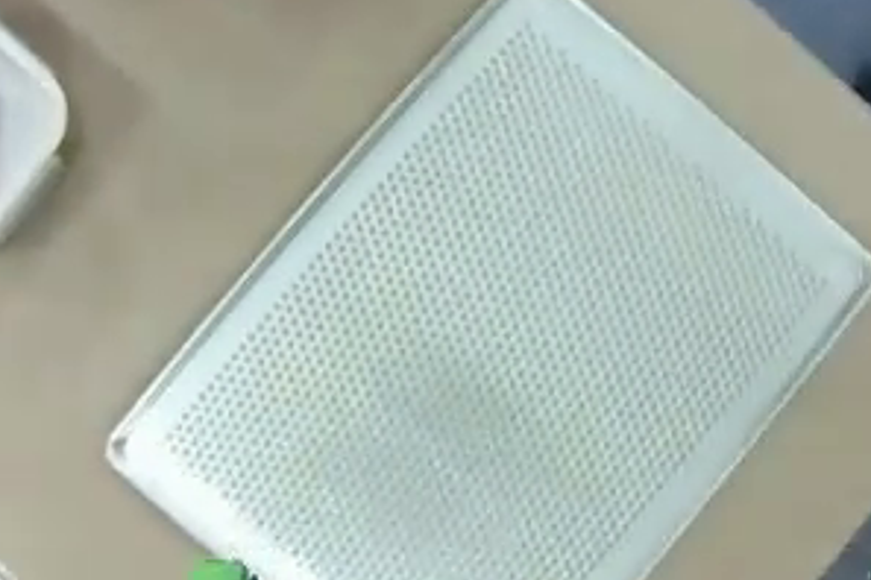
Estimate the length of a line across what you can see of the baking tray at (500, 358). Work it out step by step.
Physical size: about 30.8 cm
Opposite edges: (308, 202), (689, 522)
Size in pixels = sqrt((689 - 308)^2 + (522 - 202)^2) = 498 px
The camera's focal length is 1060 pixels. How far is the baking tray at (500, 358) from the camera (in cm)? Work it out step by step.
Depth = focal length * physical size / size in pixels = 1060 * 30.8 / 498 = 65.6 cm
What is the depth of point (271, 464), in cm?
62.7
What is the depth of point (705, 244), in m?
0.664
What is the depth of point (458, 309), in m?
0.644
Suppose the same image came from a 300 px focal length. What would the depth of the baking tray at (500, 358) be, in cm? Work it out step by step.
Depth = focal length * physical size / size in pixels = 300 * 30.8 / 498 = 18.6 cm
